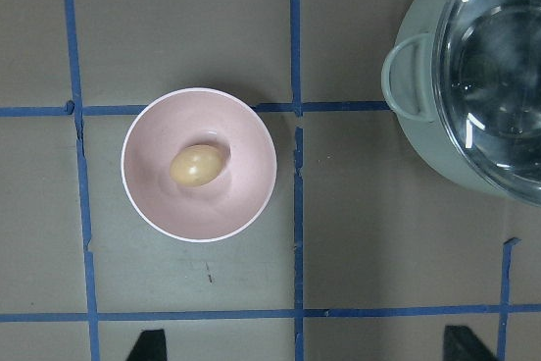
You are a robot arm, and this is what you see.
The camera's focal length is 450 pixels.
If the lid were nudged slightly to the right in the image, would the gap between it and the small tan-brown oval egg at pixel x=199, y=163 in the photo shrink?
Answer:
No.
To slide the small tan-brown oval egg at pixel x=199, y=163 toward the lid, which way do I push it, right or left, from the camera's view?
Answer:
Right.
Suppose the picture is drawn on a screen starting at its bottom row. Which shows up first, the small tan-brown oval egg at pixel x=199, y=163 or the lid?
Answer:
The small tan-brown oval egg.
